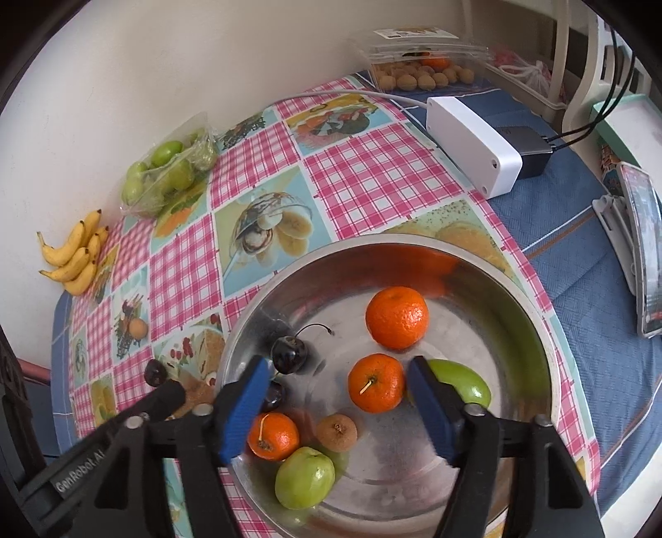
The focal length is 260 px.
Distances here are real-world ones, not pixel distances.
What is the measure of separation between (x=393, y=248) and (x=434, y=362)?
3.10 inches

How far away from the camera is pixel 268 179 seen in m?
0.262

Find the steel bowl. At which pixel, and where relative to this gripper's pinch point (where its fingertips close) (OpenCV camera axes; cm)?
(500, 320), offset (10.9, -1.7, 1.5)

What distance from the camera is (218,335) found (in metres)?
0.217

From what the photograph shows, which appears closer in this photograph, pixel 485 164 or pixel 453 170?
pixel 485 164

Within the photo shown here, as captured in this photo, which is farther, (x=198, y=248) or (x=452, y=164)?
(x=198, y=248)

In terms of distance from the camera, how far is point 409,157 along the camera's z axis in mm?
223

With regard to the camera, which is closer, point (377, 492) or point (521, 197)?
point (377, 492)

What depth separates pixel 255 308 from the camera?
176 mm

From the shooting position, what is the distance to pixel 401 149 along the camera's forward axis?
0.229 m

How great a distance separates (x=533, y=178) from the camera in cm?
18.0

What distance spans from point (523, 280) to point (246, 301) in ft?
0.772

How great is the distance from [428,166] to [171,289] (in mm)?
311

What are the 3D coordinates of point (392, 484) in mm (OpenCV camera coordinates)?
(41, 139, 141)

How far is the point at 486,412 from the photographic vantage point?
0.220 ft

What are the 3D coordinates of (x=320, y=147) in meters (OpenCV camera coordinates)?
(-0.018, -0.164, 0.258)

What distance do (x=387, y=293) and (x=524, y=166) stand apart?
18.6cm

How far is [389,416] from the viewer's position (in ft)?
0.523
